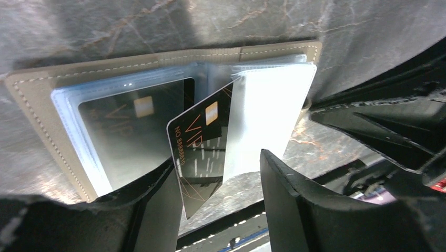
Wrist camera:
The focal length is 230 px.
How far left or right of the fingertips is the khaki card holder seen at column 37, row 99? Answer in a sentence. Measured left/right from the fingertips, the khaki card holder seen at column 37, row 99 sits 8.3 centimeters left.
